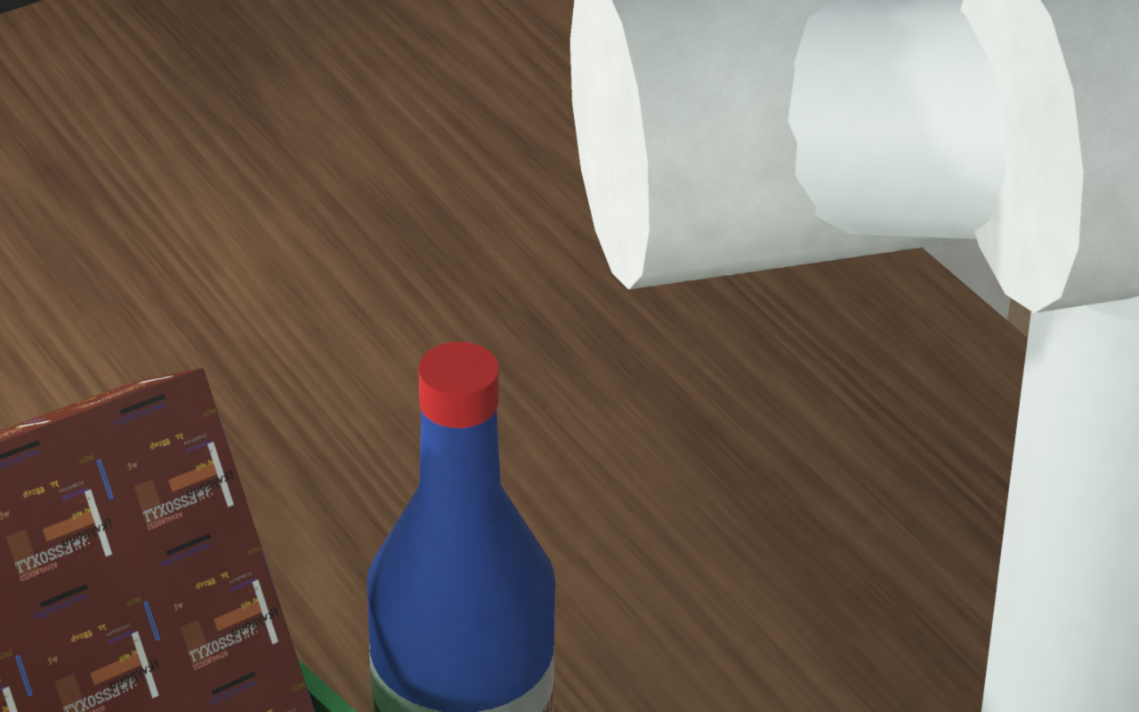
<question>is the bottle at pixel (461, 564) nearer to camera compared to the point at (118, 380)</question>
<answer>yes</answer>
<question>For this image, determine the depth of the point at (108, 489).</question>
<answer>That's 102.9 centimetres.</answer>
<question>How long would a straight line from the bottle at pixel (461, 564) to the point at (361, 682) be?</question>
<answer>26.4 centimetres</answer>
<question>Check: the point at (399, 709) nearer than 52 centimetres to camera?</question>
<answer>no</answer>
